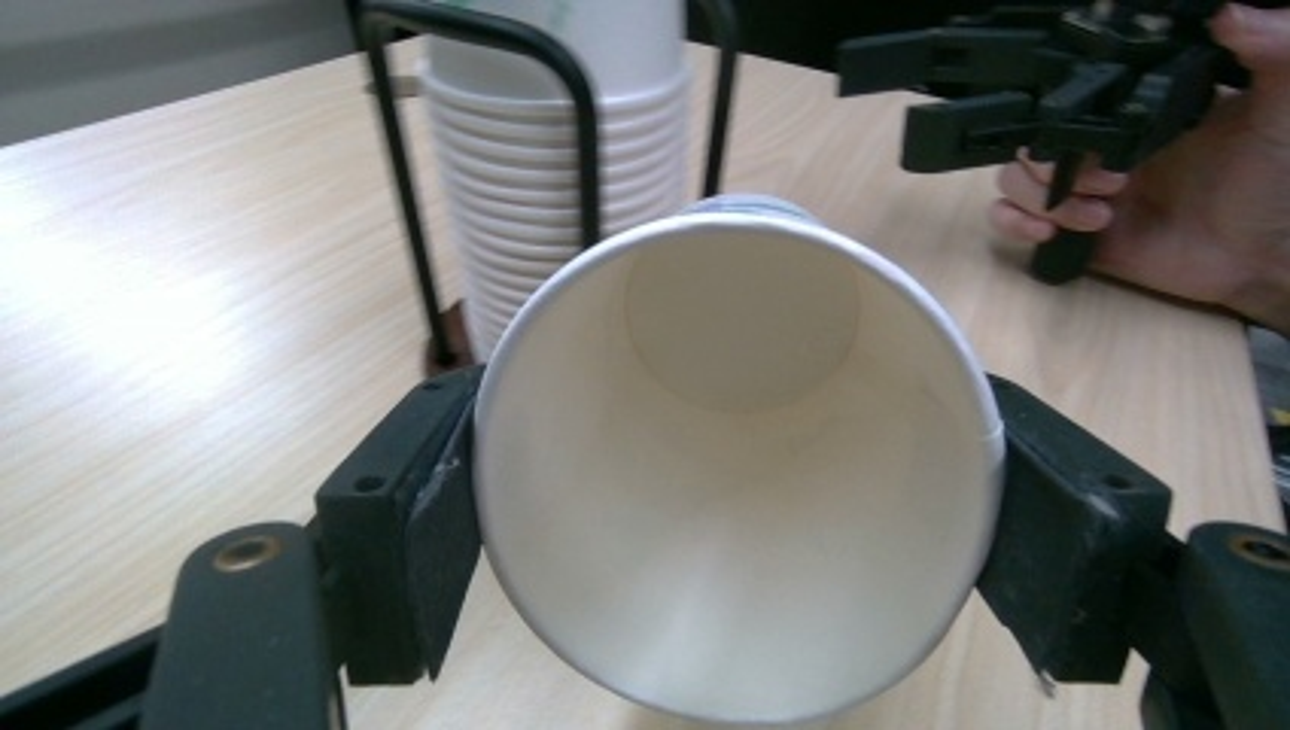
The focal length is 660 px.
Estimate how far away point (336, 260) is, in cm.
29.5
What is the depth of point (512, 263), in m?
0.184
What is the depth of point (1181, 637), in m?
0.061
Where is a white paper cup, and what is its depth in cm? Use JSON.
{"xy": [740, 433], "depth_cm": 13.2}
